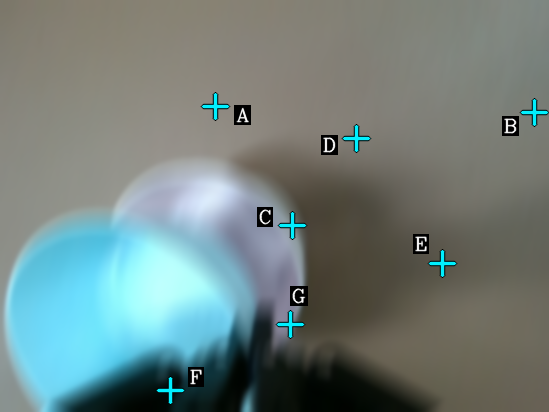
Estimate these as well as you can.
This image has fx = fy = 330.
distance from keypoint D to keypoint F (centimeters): 15.5
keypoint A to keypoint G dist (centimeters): 14.6
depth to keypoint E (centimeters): 19.2
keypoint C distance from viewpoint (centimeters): 20.6
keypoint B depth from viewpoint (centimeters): 16.4
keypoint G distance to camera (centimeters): 19.5
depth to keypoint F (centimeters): 10.5
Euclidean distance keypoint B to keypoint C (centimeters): 13.9
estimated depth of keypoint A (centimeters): 21.9
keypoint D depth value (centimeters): 19.4
